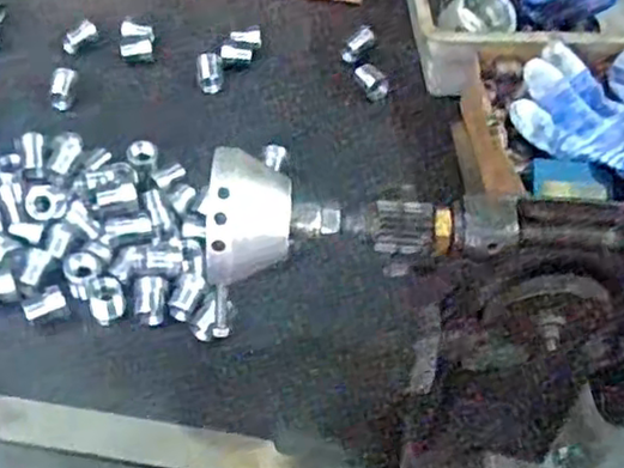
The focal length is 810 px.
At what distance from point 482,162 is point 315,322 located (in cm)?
18.4

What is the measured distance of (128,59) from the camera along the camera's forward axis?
23.87 inches

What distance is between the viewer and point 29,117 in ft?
1.81

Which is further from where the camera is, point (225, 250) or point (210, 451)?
point (210, 451)

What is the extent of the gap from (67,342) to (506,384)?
0.815 feet

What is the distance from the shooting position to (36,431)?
1.387ft

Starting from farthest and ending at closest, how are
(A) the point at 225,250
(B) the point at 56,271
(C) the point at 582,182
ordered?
(C) the point at 582,182
(B) the point at 56,271
(A) the point at 225,250

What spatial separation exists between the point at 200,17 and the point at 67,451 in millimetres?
365

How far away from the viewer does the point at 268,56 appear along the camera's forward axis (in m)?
0.63

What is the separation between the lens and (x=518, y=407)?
0.45 metres

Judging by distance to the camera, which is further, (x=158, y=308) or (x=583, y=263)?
(x=158, y=308)

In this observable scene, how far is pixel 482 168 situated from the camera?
0.56m

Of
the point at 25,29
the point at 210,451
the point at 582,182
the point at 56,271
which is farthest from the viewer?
the point at 25,29

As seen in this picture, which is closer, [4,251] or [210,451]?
[210,451]

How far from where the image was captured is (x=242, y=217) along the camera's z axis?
0.983ft

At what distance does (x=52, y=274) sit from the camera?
46.8 cm

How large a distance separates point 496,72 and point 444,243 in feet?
0.96

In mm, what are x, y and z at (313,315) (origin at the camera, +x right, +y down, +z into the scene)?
(0, 46, 454)

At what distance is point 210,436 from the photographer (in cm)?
43.2

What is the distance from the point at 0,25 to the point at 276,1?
218mm

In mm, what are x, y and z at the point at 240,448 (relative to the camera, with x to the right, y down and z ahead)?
(-38, 115, 428)

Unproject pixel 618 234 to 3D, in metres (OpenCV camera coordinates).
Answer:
(0.122, 0.000, 0.329)

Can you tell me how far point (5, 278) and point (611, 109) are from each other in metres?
0.41
